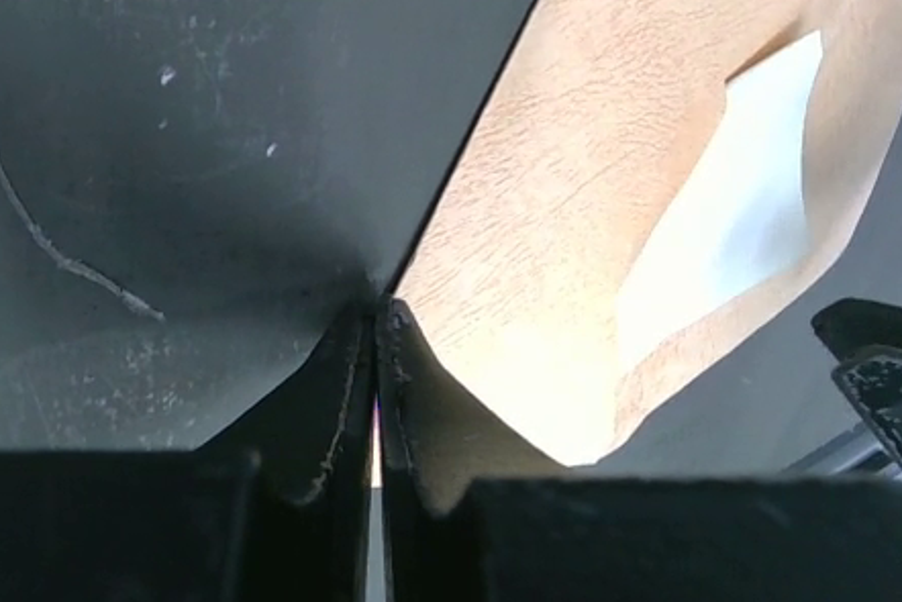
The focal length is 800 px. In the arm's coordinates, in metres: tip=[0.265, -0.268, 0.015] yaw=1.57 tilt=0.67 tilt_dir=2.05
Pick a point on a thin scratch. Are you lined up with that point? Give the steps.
Thin scratch: pixel (64, 264)
Spot straight below the gripper: (366, 312)
Gap right in the picture ≈ -0.049 m
Gap up in the picture ≈ 0.033 m
Picture right, in the arm's axes = (cos(yaw), sin(yaw)) = (cos(1.57), sin(1.57)) = (0.001, 1.000)
Picture up, in the arm's axes = (-sin(yaw), cos(yaw)) = (-1.000, 0.001)
Move = gap right × picture right + gap up × picture up = -0.049 × (0.001, 1.000) + 0.033 × (-1.000, 0.001) = (-0.033, -0.049) m
Goal = tip + move = (0.265, -0.268) + (-0.033, -0.049) = (0.232, -0.317) m
Distance to move = √((-0.033)² + (-0.049)²) = 0.059 m
Lined up (within 0.02 m)? 0.059 ≥ 0.02, so no
